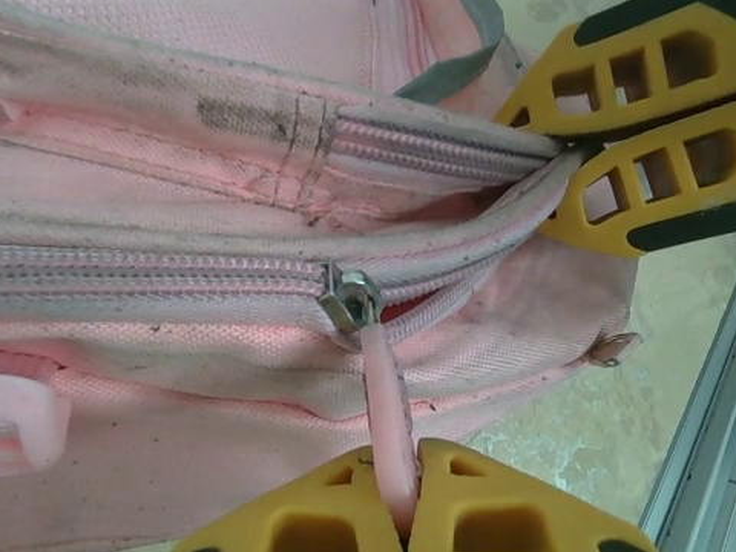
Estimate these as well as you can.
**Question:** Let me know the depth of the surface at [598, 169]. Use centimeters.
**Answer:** 12.6 cm

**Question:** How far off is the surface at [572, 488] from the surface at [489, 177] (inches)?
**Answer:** 7.8 in

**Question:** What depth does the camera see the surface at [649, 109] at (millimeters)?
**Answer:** 118 mm

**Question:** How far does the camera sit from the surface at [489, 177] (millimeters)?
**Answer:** 126 mm

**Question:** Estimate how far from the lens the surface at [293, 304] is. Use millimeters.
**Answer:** 107 mm

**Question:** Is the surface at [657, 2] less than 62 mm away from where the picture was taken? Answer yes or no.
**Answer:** no

